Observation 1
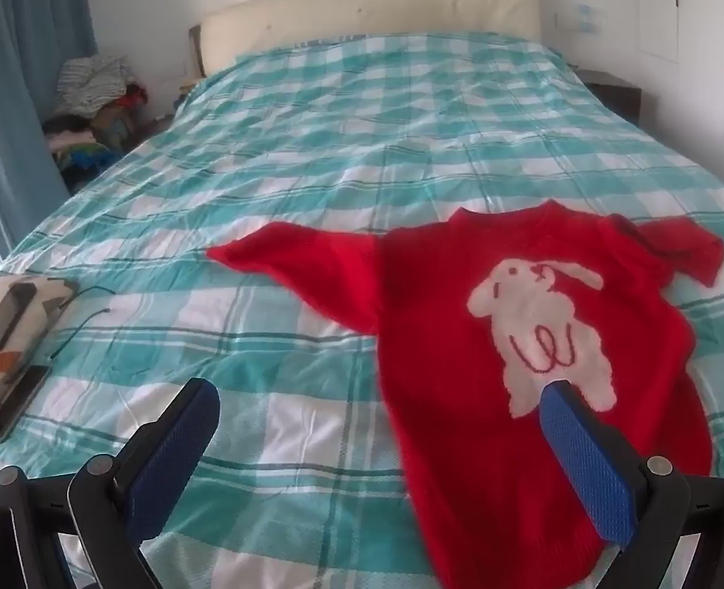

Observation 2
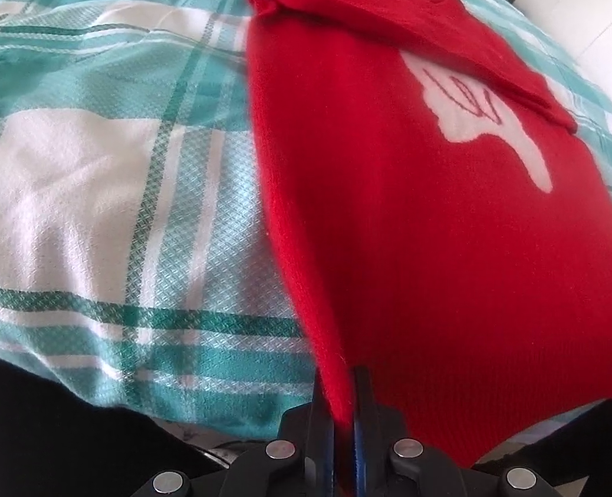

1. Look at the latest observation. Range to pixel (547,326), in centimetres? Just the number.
15.0
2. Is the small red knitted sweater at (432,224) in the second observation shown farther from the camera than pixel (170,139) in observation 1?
No.
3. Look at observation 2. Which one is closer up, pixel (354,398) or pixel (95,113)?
pixel (354,398)
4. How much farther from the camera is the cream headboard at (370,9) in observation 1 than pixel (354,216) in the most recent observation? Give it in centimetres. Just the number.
119.4
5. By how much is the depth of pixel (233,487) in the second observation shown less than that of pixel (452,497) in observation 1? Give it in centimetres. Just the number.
19.6
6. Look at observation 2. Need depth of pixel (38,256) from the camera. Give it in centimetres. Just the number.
9.6
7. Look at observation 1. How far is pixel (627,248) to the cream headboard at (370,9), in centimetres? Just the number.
154.6
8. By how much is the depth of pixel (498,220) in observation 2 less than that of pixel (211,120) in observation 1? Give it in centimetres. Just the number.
112.3
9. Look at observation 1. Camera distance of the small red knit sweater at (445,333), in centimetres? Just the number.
38.3
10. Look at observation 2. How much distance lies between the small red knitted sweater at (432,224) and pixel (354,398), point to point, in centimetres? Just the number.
9.1
